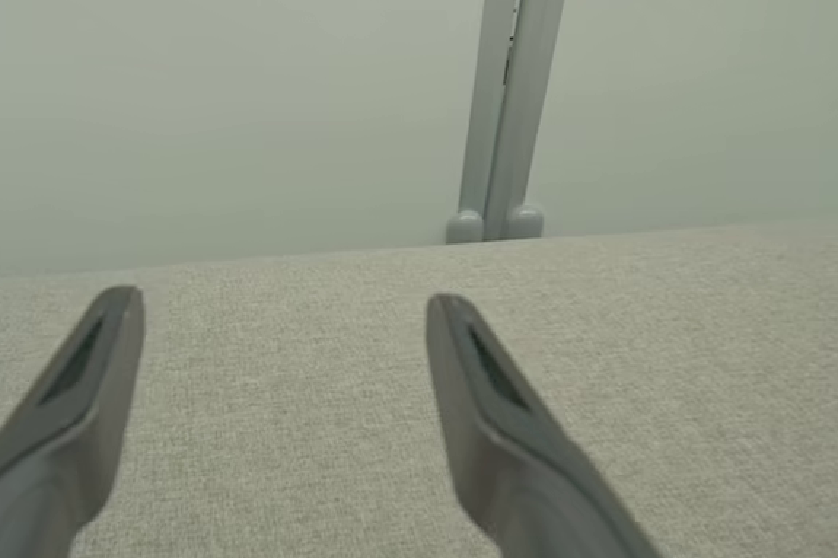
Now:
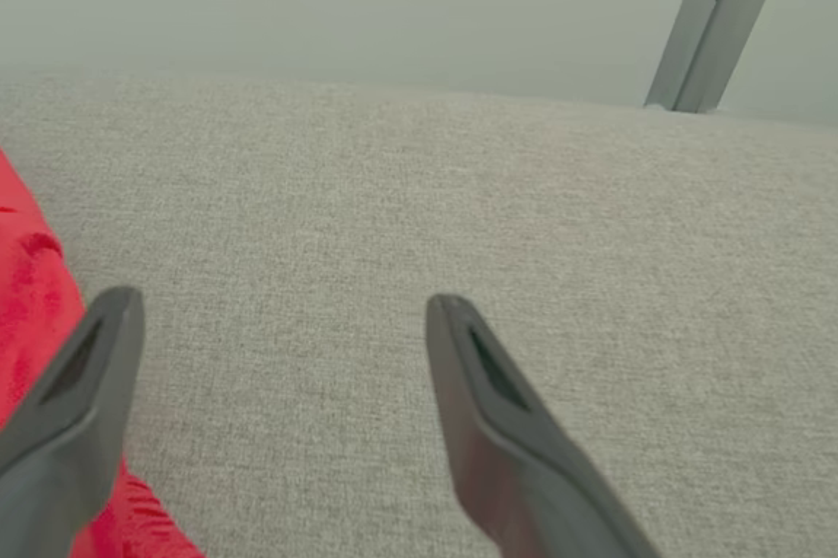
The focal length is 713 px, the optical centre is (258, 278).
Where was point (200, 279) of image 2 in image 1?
out of view
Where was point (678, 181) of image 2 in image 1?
hidden
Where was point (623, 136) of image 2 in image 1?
[425, 300]
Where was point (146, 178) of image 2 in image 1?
out of view
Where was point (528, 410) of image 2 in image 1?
on the gripper
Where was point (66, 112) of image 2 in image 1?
out of view
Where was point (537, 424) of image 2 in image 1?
on the gripper
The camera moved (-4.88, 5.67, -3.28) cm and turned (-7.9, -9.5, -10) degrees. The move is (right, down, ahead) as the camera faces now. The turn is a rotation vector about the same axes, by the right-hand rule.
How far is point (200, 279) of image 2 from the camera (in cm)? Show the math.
Match in image 1: out of view, so can't triangulate
Estimated depth ≈ 25.8 cm
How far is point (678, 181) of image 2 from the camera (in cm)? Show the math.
Match in image 1: hidden, so can't triangulate
Estimated depth ≈ 32.1 cm
